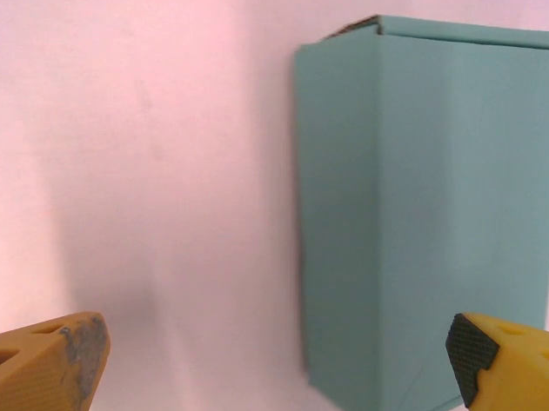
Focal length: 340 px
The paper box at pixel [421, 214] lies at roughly 11.5 centimetres from the camera.
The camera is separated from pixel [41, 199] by 10.9 centimetres.
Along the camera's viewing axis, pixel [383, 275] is 11.1 centimetres out.
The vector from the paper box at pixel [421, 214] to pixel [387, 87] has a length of 4.4 centimetres.
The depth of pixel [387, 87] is 10.0 centimetres.
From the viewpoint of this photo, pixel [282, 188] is 14.2 centimetres away.
